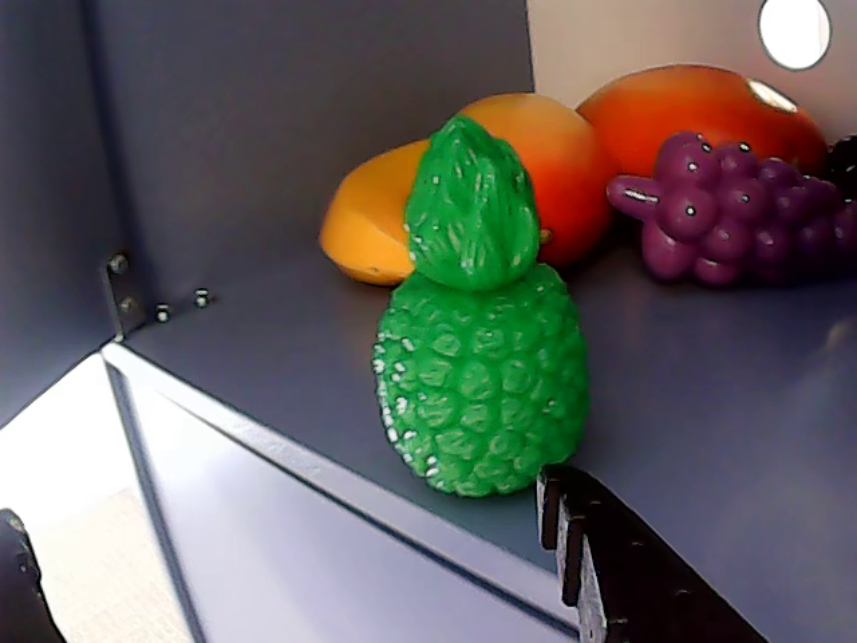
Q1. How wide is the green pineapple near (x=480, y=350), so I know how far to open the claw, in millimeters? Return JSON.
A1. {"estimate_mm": 36}

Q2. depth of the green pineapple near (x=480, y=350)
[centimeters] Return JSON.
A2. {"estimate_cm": 15.2}

